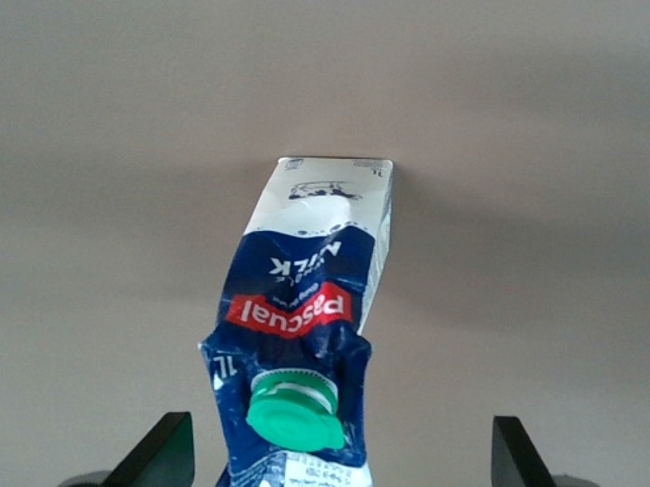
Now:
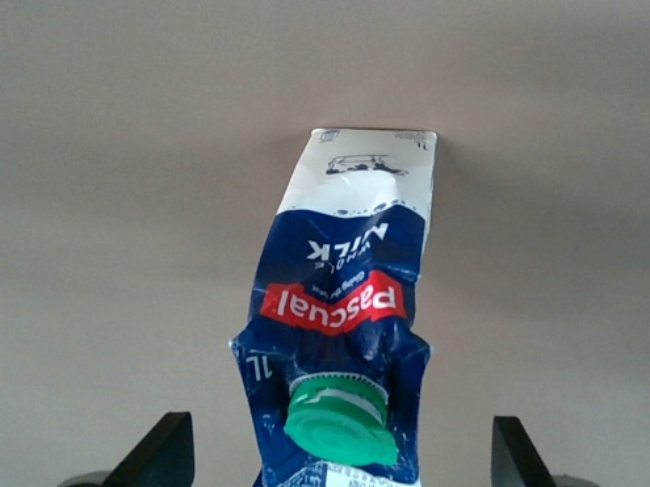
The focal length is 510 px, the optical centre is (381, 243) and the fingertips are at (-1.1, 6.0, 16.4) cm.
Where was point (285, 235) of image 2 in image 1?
[251, 253]
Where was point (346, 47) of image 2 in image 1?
[310, 85]
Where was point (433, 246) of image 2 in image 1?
[392, 263]
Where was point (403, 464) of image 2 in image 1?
[351, 449]
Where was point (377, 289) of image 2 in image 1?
[328, 297]
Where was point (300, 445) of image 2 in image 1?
[261, 434]
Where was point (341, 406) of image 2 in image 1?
[295, 397]
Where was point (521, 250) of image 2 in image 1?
[474, 266]
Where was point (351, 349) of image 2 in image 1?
[304, 349]
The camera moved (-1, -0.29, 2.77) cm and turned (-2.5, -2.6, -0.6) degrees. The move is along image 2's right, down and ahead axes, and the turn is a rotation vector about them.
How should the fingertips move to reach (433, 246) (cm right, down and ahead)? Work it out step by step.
Match in image 1: (392, 263)
Lens distortion: small
With the camera's turn undone = (392, 263) rotated by (2.5, 2.6, 0.6) degrees = (415, 241)
Disparity in x = 415 - 433 = -18 px
Pixels from centre = 415 - 381 = 34 px
Depth = (focal length · move right - pixels from centre · move ahead) / disparity = (510 · (-1) - 34 · 2.77) / (-18) = (-510 - 94.18) / (-18) = -604.18 / (-18) = 33.6 cm
Right of the camera = (x - centre x) · depth / focal length = (433 - 381) · 33.6 / 510 = 3.4 cm
Down from the camera = (y - centre y) · depth / focal length = (246 - 243) · 33.6 / 510 = 0.2 cm
Offset = (right, down, depth) - fingertips = (3.4, 0.2, 33.6) - (-1.1, 6.0, 16.4) = (4.5, -5.8, 17.2) cm
Between the fingers? no
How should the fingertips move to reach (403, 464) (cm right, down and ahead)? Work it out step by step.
Match in image 1: (351, 449)
Lens distortion: small
With the camera's turn undone = (351, 449) rotated by (2.5, 2.6, 0.6) degrees = (372, 423)
Disparity in y = 423 - 464 = -41 px
Pixels from centre = 423 - 243 = 180 px
Depth = (focal length · move down - pixels from centre · move ahead) / disparity = (510 · (-0.29) - 180 · 2.77) / (-41) = (-147.9 - 498.6) / (-41) = -646.5 / (-41) = 15.8 cm
Right of the camera = (x - centre x) · depth / focal length = (403 - 381) · 15.8 / 510 = 0.7 cm
Down from the camera = (y - centre y) · depth / focal length = (464 - 243) · 15.8 / 510 = 6.8 cm
Offset = (right, down, depth) - fingertips = (0.7, 6.8, 15.8) - (-1.1, 6.0, 16.4) = (1.8, 0.8, -0.6) cm
Between the fingers? yes
